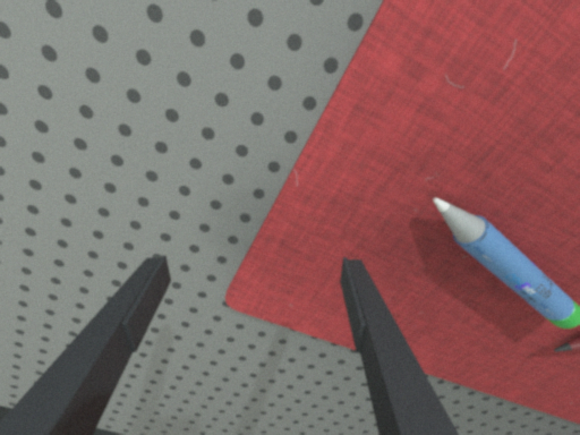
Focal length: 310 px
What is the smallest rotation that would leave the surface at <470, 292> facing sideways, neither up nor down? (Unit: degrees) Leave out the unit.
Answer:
90
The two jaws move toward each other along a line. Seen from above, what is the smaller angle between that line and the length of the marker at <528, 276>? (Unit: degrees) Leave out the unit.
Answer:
38
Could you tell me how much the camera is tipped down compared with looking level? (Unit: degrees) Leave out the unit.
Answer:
57
